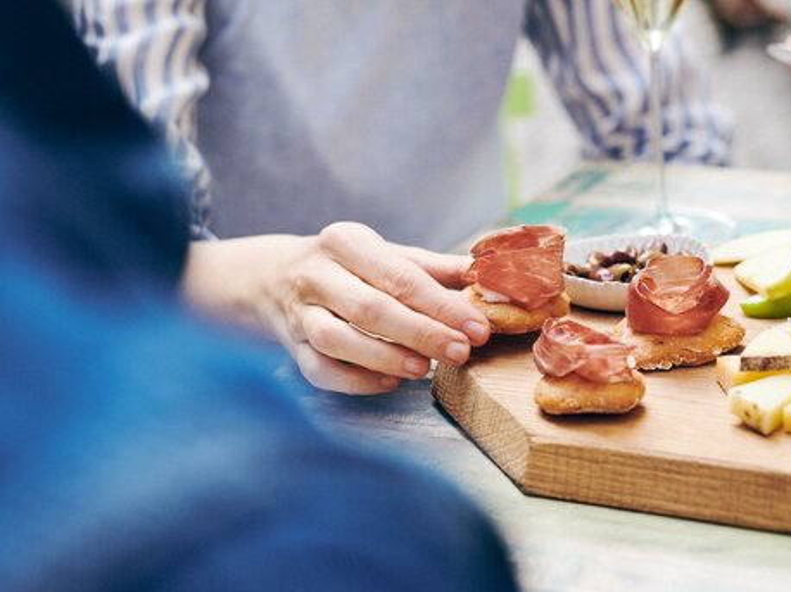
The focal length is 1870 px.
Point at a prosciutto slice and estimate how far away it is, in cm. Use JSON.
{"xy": [581, 352], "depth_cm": 94.1}
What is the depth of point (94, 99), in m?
0.770
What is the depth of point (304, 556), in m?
0.629
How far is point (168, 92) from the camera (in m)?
1.381
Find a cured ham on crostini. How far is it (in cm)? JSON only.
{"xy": [677, 314], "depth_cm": 99.5}
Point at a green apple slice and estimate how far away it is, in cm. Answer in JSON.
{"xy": [778, 239], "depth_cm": 119.0}
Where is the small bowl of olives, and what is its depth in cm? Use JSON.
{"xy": [615, 264], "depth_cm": 110.3}
